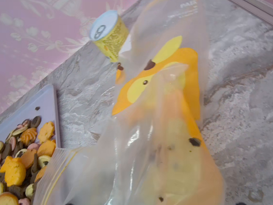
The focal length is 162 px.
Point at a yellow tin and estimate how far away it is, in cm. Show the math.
Pixel: (109, 35)
Opposite edges: (98, 47), (124, 24)
Apparent size = sqrt((124 - 98)^2 + (47 - 24)^2) = 35 px
Actual size ≈ 6.8 cm
Distance = focal length * actual size / apparent size = 162 * 6.8 / 35 = 31.5 cm
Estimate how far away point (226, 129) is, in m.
0.204
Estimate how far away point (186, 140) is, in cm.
16.5
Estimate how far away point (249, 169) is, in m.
0.177
